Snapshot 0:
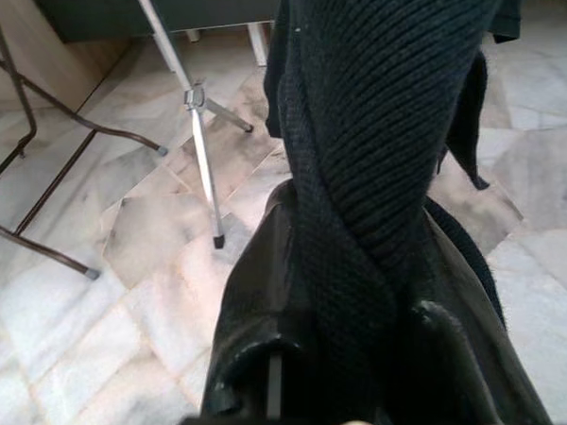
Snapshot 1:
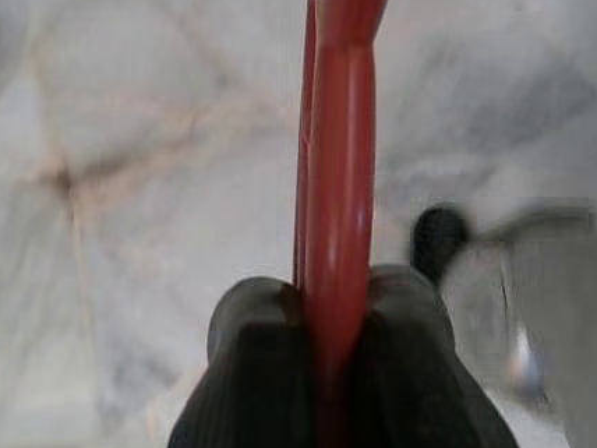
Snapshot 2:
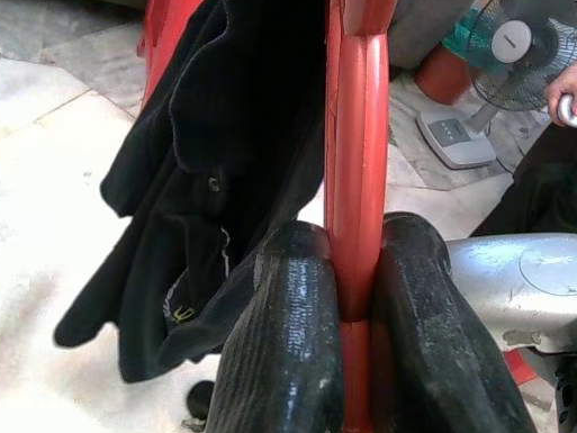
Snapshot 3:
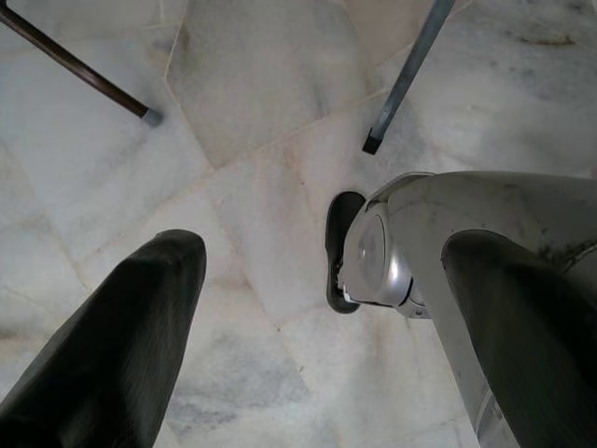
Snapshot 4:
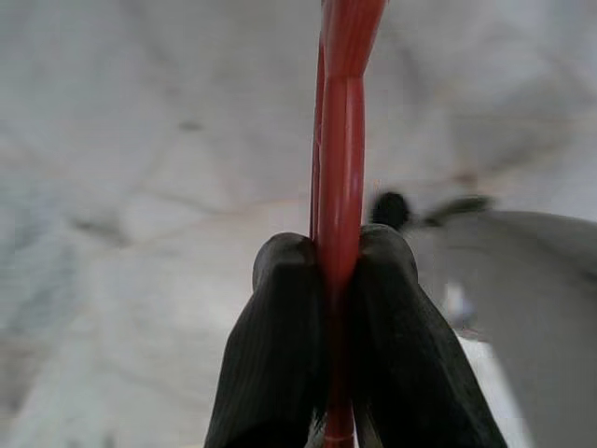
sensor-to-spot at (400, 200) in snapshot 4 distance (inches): 22
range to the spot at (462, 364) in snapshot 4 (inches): 2
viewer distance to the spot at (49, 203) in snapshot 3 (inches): 24
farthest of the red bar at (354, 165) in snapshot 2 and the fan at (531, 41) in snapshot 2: fan
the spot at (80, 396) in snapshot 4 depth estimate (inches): 27
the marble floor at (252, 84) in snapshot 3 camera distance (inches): 23
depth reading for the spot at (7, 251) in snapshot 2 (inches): 32
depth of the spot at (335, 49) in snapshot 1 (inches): 3
